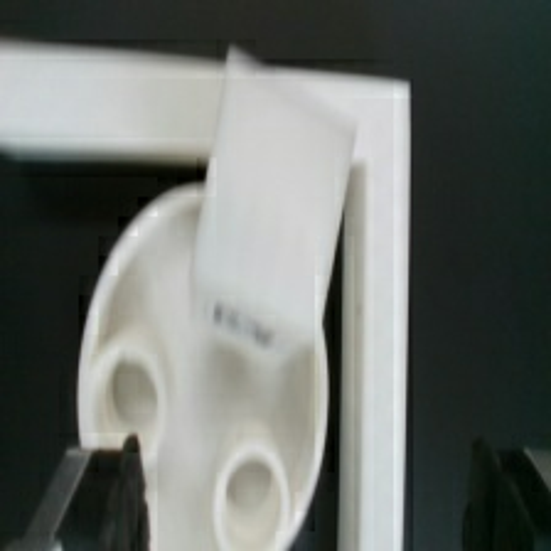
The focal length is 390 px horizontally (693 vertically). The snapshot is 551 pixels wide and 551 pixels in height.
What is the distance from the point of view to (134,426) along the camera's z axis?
0.178m

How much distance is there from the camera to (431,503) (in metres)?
0.209

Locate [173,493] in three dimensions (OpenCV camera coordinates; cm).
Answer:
(-4.9, 5.7, 17.9)

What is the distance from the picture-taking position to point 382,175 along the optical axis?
167 millimetres

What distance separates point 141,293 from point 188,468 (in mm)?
50

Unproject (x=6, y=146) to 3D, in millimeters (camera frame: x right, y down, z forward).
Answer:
(-119, -31, 169)

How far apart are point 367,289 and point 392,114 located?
0.043 m

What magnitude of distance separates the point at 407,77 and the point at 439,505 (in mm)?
129

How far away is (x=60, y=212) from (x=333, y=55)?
134 millimetres

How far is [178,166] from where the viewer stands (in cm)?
18.1

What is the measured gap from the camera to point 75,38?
17.4cm

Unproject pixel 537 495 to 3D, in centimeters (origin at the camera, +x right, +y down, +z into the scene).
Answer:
(4.8, 2.4, 7.2)

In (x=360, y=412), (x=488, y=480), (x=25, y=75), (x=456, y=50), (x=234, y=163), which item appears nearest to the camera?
(x=488, y=480)

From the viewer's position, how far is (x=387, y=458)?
0.172 m

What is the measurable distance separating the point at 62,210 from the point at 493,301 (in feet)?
0.712

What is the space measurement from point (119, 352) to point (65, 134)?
0.053m

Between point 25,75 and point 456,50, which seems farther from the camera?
point 456,50

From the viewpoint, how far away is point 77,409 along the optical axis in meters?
0.179

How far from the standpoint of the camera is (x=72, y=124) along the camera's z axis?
14.7 cm

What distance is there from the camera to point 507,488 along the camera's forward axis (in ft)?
0.239

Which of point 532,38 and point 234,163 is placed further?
point 532,38

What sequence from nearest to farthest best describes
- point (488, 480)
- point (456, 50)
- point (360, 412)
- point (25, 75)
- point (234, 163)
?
point (488, 480) < point (234, 163) < point (25, 75) < point (360, 412) < point (456, 50)

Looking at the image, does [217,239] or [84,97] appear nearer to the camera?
[217,239]
